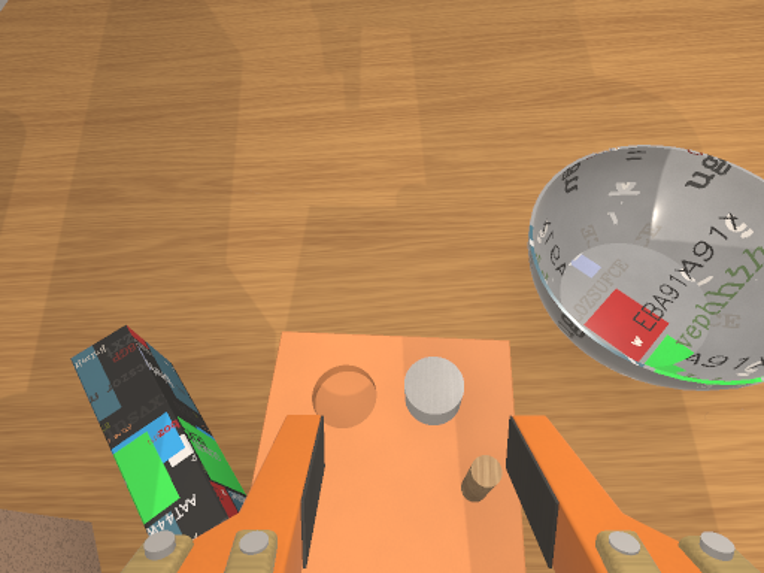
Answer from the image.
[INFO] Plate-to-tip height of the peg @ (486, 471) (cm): 3.9
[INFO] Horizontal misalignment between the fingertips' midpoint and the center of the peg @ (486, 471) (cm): 2.3
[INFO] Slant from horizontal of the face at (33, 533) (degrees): 90
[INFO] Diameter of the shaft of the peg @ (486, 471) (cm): 1.0
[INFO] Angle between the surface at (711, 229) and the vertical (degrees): 32
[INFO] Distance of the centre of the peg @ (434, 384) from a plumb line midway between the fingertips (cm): 3.7
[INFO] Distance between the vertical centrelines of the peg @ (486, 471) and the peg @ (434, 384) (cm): 4.0
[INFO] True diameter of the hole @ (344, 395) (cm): 2.9
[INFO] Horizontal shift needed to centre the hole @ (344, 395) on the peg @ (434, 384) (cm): 3.9
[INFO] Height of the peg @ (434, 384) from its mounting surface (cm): 1.7
